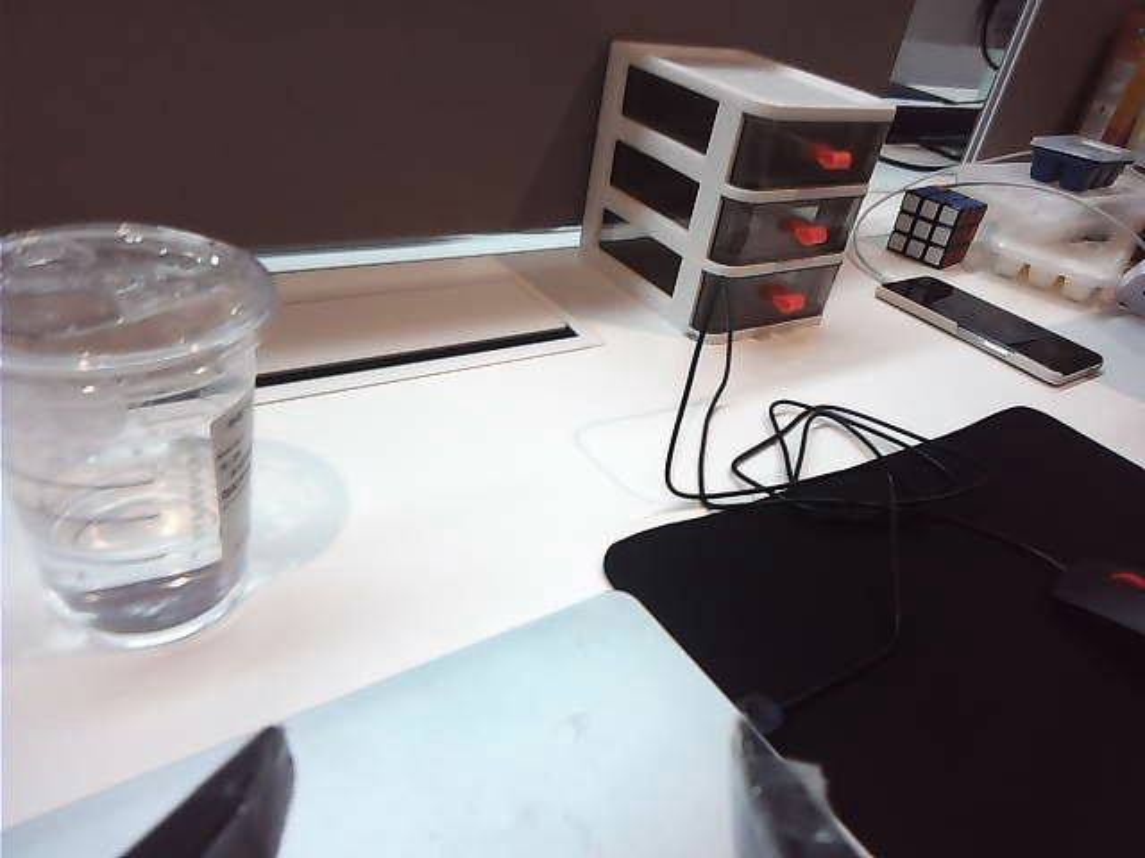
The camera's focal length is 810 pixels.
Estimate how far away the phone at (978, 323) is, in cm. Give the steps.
Real size ~ 16.3 cm
Endpoints: (890, 282), (1088, 375)
Size in pixels = sqrt((1088 - 890)**2 + (375 - 282)**2) = 219 px
Depth = focal length * real size / size in pixels = 810 * 16.3 / 219 = 60.3 cm
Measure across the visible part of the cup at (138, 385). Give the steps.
Real size ~ 14.3 cm
Endpoints: (138, 226), (138, 644)
Size in pixels = 644 - 226 = 418 px
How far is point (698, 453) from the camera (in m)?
0.440
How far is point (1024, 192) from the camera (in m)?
0.755
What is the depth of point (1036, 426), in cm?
51.8
